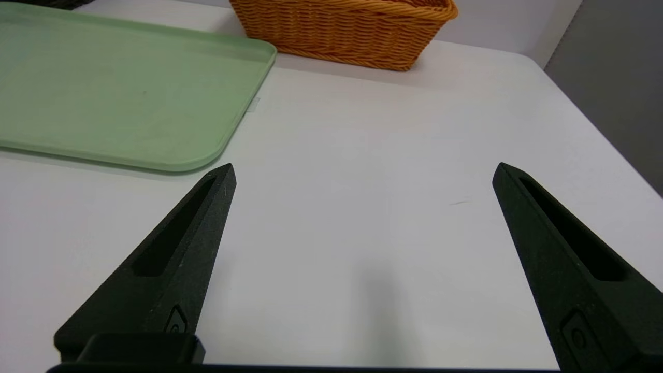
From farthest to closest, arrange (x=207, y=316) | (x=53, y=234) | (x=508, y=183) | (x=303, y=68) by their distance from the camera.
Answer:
(x=303, y=68), (x=53, y=234), (x=207, y=316), (x=508, y=183)

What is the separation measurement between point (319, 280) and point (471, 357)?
0.094 meters

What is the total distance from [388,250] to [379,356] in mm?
70

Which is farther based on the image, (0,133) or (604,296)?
(0,133)

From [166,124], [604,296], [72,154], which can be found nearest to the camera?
[604,296]

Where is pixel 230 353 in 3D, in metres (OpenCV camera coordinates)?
(-0.052, 0.083, 0.169)

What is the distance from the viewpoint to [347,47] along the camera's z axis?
0.431 metres

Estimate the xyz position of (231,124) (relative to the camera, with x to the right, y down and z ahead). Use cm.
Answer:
(-9.2, -5.7, 29.9)

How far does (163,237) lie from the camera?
0.084 m

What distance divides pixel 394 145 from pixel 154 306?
278mm

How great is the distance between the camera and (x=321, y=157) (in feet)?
0.953

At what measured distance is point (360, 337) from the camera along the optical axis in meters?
0.182

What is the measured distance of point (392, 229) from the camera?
0.241 metres

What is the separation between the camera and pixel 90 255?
7.76 inches

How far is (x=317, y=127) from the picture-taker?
0.325m

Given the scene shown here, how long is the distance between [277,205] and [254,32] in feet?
0.972

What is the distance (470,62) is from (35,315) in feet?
1.815

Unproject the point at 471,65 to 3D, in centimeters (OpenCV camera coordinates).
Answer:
(20.4, -18.5, 49.9)

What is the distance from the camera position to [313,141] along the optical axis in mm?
307

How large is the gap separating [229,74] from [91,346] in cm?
35.9

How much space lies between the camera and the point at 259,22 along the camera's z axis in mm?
419

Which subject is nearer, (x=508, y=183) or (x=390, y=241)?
(x=508, y=183)

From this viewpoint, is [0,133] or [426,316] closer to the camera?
[426,316]
